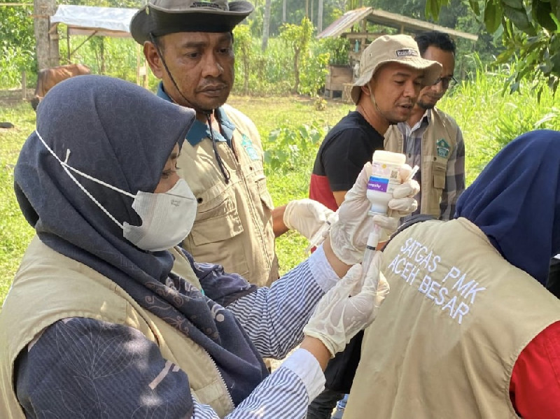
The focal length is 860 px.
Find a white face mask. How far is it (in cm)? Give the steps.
Location: (151, 212)
Edges: (36, 132), (189, 230)
Apparent size = sqrt((189 - 36)**2 + (230 - 132)**2) = 182 px
Actual size ~ 24.3 cm
Distance from the camera = focal length * actual size / apparent size = 860 * 24.3 / 182 = 114.8 cm
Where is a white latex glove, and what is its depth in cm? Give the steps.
Location: (346, 308)
Edges: (321, 341), (381, 253)
Apparent size = sqrt((381 - 321)**2 + (341 - 253)**2) = 107 px
Actual size ~ 15.1 cm
Distance from the camera = focal length * actual size / apparent size = 860 * 15.1 / 107 = 121.4 cm
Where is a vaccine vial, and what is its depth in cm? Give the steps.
Location: (383, 179)
Edges: (375, 213), (390, 151)
Apparent size = sqrt((390 - 375)**2 + (213 - 151)**2) = 64 px
Actual size ~ 9.5 cm
Distance from the camera = focal length * actual size / apparent size = 860 * 9.5 / 64 = 127.7 cm
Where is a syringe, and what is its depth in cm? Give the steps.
Location: (371, 247)
Edges: (364, 274), (377, 225)
Apparent size = sqrt((377 - 364)**2 + (274 - 225)**2) = 51 px
Actual size ~ 7.6 cm
Distance from the camera = focal length * actual size / apparent size = 860 * 7.6 / 51 = 128.2 cm
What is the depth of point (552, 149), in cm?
123.6
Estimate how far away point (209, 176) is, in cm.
152.2
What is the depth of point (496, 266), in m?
1.208
